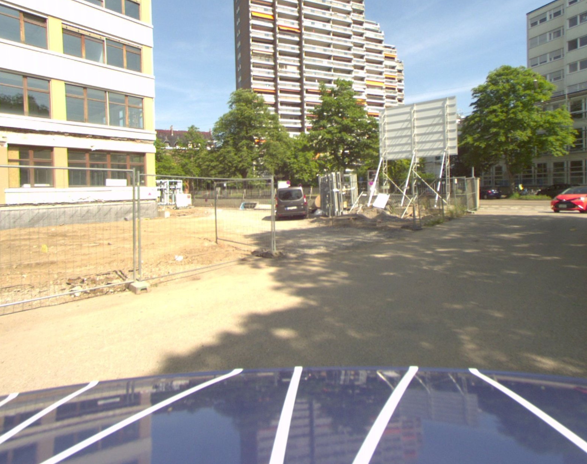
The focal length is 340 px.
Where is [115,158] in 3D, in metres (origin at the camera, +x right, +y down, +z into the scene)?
(-13.94, -5.83, 26.53)

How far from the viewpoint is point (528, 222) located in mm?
14805

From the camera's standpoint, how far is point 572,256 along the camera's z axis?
25.8 ft

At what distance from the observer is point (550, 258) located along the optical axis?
306 inches

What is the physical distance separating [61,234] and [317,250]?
11.2 meters

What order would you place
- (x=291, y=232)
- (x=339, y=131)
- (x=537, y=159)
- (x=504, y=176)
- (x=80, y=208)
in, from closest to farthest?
(x=291, y=232) < (x=80, y=208) < (x=339, y=131) < (x=537, y=159) < (x=504, y=176)

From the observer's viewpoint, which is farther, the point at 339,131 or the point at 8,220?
the point at 339,131

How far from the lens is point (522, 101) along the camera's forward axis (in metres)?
31.3

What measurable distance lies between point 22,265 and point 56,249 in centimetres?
219

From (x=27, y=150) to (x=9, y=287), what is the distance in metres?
23.8

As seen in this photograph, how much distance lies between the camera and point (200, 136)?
45.0 meters

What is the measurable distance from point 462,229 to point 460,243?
350 cm

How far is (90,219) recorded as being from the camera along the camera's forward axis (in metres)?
22.7

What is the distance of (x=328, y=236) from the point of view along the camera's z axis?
42.8ft

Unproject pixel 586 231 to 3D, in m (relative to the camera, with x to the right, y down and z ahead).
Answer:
(9.85, -0.02, 11.35)

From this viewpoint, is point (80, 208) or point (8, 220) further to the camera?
point (80, 208)

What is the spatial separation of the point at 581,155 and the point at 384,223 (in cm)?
3688

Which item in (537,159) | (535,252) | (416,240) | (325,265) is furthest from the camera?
(537,159)

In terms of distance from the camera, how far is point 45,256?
9454 millimetres

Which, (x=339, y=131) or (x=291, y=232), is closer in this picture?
(x=291, y=232)

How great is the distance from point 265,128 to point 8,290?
33.7 m

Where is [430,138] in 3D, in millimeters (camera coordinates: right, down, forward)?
(8539, -5829, 20563)

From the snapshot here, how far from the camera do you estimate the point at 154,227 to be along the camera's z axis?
17.0 m
